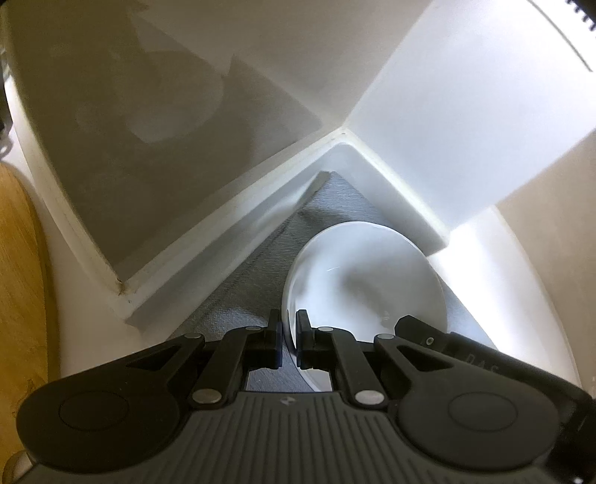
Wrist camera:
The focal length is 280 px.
Q: Can you tell if the spot at pixel [340, 120] is closer to the camera than the spot at pixel [306, 269]?
A: nope
Q: If I'm looking through this camera, how far away is the spot at pixel [303, 176]?
A: 206 mm
Q: What is the Euclidean distance between the spot at pixel [246, 225] and the spot at pixel [340, 120]?
A: 114 mm
Q: Checking: how far is the spot at pixel [180, 274] from my camera right now?
A: 145 mm
Q: depth of the spot at pixel [246, 225]
A: 180 mm
